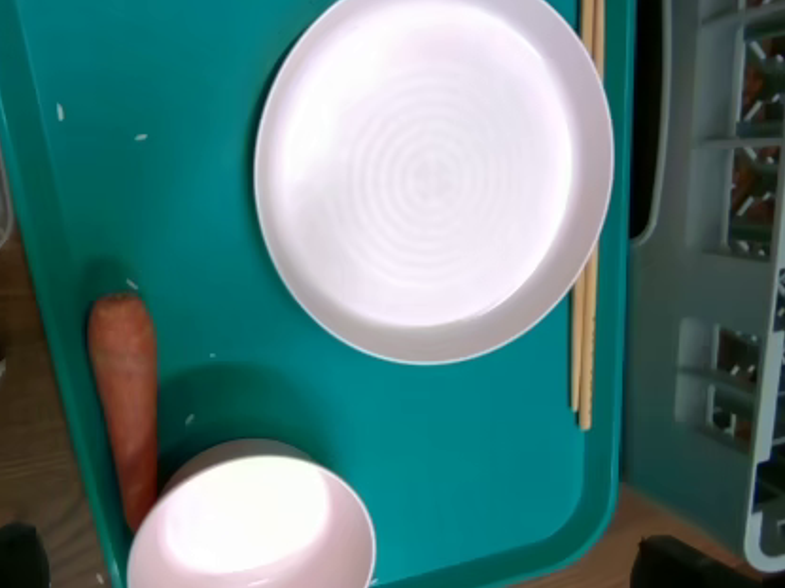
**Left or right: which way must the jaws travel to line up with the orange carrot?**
Left

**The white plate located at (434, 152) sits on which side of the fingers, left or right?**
Right

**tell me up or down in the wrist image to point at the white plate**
Up

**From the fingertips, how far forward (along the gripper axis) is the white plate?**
~24.6 cm

